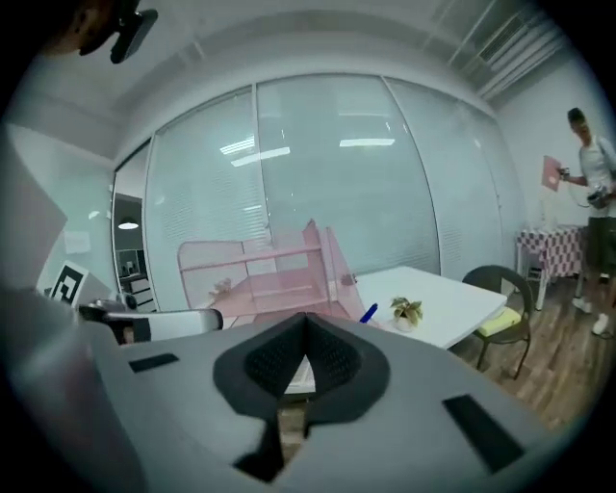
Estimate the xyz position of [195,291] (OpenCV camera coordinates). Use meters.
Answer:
(-0.192, 0.080, 0.206)

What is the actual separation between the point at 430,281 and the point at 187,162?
1.653 m

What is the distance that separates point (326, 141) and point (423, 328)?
3.301 feet

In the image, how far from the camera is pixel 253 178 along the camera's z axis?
806 mm

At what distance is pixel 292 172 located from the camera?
798mm

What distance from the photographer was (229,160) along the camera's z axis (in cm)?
80.8

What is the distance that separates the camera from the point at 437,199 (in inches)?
30.52

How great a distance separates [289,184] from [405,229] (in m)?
0.749

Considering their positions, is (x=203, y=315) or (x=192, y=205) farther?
(x=192, y=205)

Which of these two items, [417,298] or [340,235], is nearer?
[417,298]

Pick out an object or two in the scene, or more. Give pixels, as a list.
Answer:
- organizer (280,273)
- person (588,173)

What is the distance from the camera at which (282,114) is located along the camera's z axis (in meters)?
0.788

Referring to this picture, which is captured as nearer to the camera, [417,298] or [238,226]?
[417,298]

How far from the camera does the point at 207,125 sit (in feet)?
2.648

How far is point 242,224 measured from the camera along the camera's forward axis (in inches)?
32.14

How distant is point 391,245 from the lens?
0.795m

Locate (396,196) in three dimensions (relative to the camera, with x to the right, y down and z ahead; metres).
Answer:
(0.534, -0.291, 0.786)

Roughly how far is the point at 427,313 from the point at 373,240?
531 millimetres
